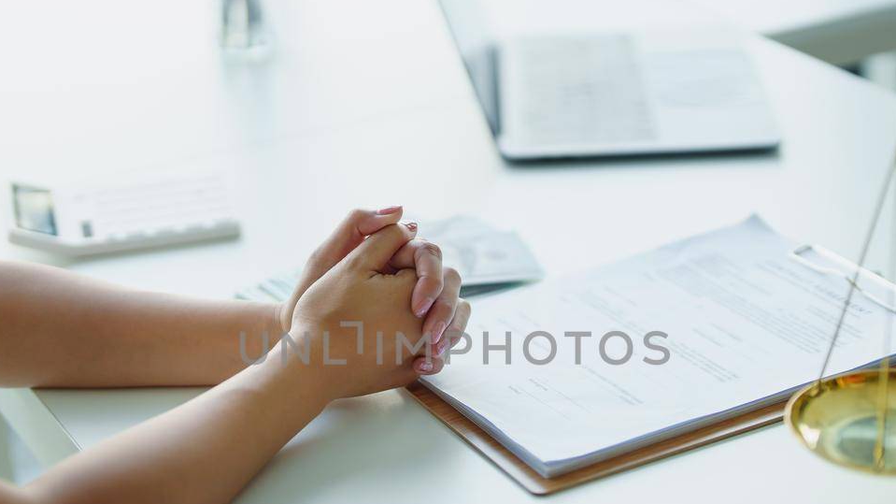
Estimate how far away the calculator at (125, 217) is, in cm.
245.3
